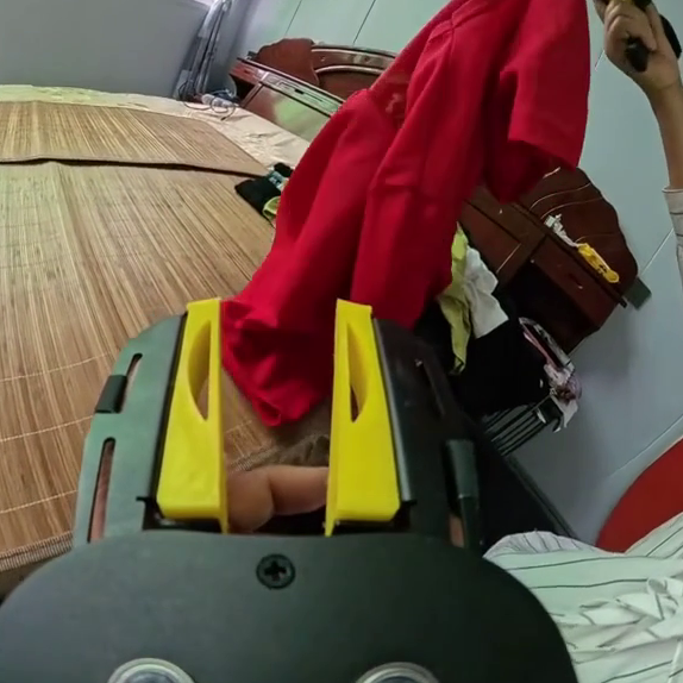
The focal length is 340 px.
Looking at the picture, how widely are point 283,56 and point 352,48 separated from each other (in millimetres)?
566

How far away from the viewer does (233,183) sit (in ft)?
3.106

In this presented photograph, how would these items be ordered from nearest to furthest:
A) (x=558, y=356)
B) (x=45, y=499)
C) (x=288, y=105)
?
1. (x=45, y=499)
2. (x=558, y=356)
3. (x=288, y=105)

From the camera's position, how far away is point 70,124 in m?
0.727

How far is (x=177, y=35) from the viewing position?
5.446 feet

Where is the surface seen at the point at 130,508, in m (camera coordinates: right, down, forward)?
(-0.042, 0.036, 0.055)

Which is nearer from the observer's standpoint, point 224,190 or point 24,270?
point 24,270

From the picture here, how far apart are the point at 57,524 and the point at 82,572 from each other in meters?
0.303

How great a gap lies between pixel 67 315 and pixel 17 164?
566mm

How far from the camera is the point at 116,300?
0.424 m

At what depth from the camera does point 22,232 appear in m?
0.389

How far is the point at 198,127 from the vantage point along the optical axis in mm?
1248

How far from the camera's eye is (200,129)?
123.7cm

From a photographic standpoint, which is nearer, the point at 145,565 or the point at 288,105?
the point at 145,565

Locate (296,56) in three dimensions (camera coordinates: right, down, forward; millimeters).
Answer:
(-207, -1861, 1693)

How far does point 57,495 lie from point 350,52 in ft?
7.448

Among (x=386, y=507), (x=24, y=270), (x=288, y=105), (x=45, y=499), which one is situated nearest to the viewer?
(x=386, y=507)

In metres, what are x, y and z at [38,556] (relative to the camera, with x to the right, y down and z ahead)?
(-0.251, 0.204, 0.178)

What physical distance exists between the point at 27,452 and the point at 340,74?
2.171 metres

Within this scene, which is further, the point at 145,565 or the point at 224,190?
the point at 224,190

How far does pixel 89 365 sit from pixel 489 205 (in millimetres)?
1367

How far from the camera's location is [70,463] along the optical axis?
0.835ft

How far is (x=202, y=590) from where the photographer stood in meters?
0.043
